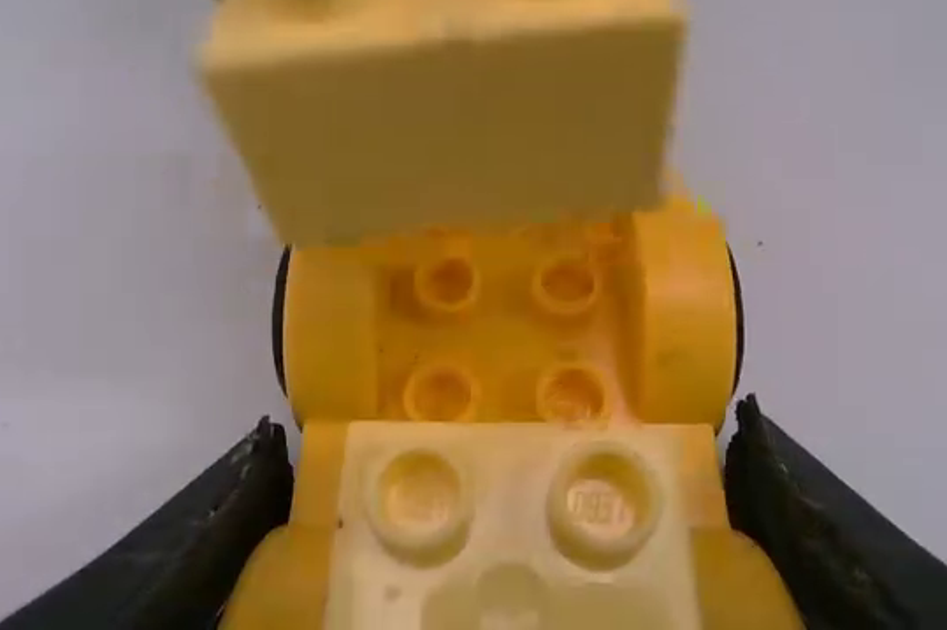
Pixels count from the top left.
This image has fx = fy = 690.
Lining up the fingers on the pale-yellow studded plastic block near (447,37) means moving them 0.3 centimeters left and 6.3 centimeters up.
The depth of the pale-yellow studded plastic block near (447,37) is 4.7 centimeters.
